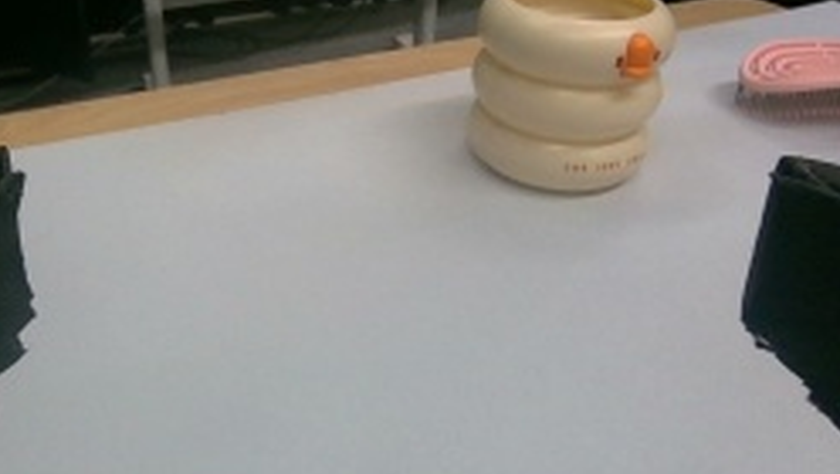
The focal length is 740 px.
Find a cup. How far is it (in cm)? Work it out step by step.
Position in the image: (577, 28)
Edges: (478, 60), (660, 103)
Apparent span = sqrt((660 - 478)^2 + (103 - 60)^2) = 187 px
True span: about 9.7 cm
Depth = focal length * true span / apparent span = 740 * 9.7 / 187 = 38.4 cm
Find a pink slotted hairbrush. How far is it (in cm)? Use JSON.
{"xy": [807, 76], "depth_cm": 47.2}
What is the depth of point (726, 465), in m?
0.26
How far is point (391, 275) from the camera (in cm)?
34.8
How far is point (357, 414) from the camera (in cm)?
27.8
